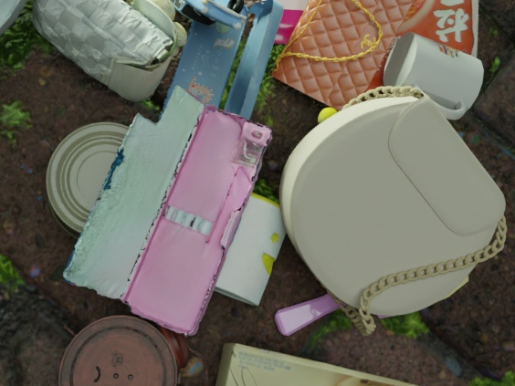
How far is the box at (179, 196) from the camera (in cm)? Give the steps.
Endpoints: (223, 111), (131, 312)
True size: about 22.9 cm
Size in the image = sqrt((223 - 131)^2 + (312 - 111)^2) = 221 px
Focal length: about 840 px
Depth = focal length * true size / size in the image = 840 * 22.9 / 221 = 87.0 cm
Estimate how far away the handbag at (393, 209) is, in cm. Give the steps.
Endpoints: (369, 90), (369, 333)
True size: about 25.3 cm
Size in the image = 333 - 90 = 243 px
Depth = focal length * true size / size in the image = 840 * 25.3 / 243 = 87.5 cm
